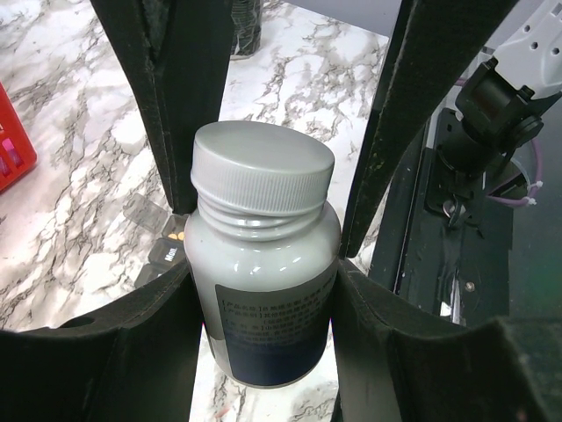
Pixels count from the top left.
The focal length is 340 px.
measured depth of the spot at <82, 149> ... 40.6 centimetres
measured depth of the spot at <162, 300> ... 9.2 centimetres
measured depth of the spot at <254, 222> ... 8.6 centimetres
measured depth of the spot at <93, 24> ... 52.4 centimetres
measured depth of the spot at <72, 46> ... 49.3 centimetres
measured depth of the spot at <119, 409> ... 7.1 centimetres
